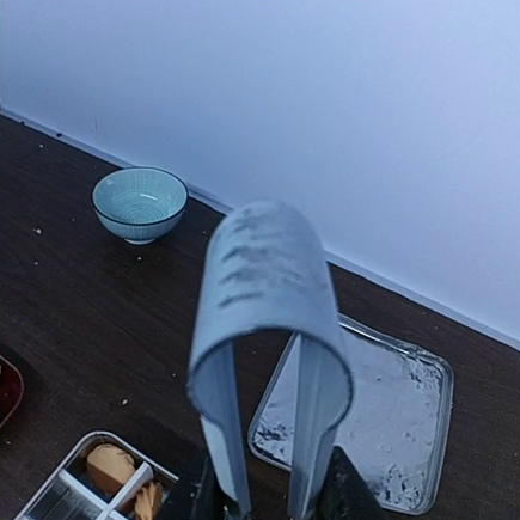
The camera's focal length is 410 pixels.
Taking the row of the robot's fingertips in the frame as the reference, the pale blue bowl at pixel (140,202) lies above it.
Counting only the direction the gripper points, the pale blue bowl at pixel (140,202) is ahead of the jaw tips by 15.8 inches.
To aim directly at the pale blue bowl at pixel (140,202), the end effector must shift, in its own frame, down.
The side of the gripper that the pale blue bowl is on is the left.
